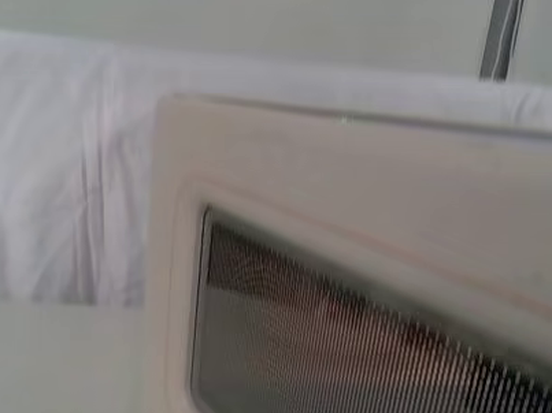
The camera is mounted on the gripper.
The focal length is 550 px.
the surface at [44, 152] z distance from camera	65.3 cm
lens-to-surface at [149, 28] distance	86.0 cm
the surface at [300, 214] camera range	23.0 cm
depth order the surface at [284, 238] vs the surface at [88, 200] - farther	The surface at [88, 200]
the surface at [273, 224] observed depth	24.7 cm
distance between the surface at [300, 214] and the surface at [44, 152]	51.9 cm
